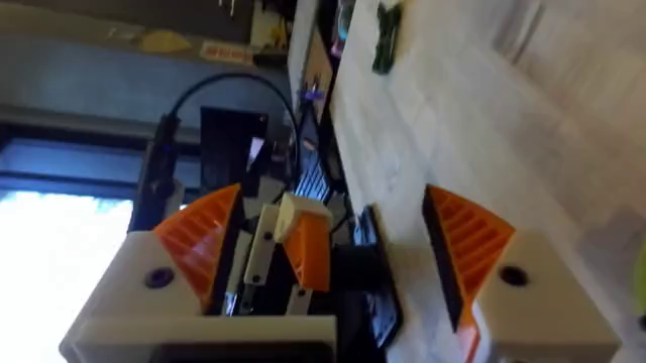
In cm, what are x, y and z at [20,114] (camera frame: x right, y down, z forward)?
(-254.1, -51.4, 305.5)

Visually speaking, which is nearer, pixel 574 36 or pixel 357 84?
pixel 574 36

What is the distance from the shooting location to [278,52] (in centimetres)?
350.0

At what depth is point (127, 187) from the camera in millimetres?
3295

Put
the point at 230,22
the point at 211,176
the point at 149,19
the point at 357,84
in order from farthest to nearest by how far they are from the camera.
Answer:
the point at 230,22 > the point at 149,19 > the point at 211,176 > the point at 357,84

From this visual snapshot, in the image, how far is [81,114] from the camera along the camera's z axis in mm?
3139

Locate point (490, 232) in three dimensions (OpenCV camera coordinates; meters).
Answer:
(0.072, 0.025, 0.164)

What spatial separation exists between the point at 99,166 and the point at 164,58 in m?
1.12

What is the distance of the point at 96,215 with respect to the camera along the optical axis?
3.12m

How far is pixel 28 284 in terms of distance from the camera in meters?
2.67

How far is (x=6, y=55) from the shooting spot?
2795 millimetres

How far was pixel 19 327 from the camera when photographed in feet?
8.19

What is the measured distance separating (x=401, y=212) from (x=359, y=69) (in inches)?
14.31

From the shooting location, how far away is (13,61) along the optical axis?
2.83 meters

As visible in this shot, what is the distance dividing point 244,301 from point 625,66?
1.100 ft

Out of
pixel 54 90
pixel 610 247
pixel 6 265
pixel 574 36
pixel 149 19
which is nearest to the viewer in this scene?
pixel 610 247

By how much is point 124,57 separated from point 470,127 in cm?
322.8

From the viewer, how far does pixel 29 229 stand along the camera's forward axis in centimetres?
289.4

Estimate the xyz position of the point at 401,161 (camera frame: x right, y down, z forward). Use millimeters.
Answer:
(100, -20, 501)

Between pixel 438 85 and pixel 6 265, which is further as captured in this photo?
pixel 6 265

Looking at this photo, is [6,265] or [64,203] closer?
[6,265]

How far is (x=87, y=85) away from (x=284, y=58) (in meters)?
1.66

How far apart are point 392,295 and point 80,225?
3339mm
